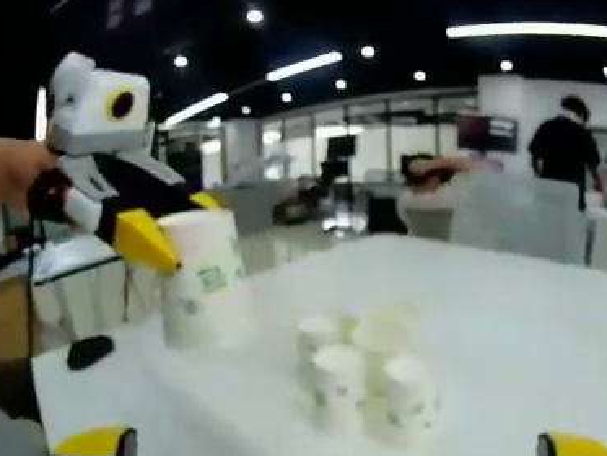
Which of the spot at pixel column 318, row 404 and the spot at pixel column 440, row 140 is at the greater distance from the camera? Tell me briefly.
The spot at pixel column 440, row 140, by depth.

In this picture, how far from the camera is the spot at pixel column 560, row 450 in mm? No need to be exact. Tell me briefly.
I'd say 64 millimetres.

Range to the spot at pixel column 179, row 210 in mm? No need to be exact. Tell me briefly.
That's 259 millimetres.

Can you estimate how far the spot at pixel column 560, row 450 is from the spot at pixel column 474, row 186 in mm? No need to be exact. Tell me briefly.
1182 millimetres or so.

Camera-to-spot at pixel column 474, row 186 range in mm? No need to be exact. Tell me briefly.
It's roughly 1104 millimetres from the lens.

Which sits further from the lens, the spot at pixel column 222, row 181 or the spot at pixel column 98, row 92? Use a full sentence.
The farther one is the spot at pixel column 222, row 181.

In three-dimensional space, how far apart are the spot at pixel column 222, row 181 and the spot at pixel column 318, row 404 in mm? No need to be exact. Tell me briefly.
That's roughly 5596 millimetres.

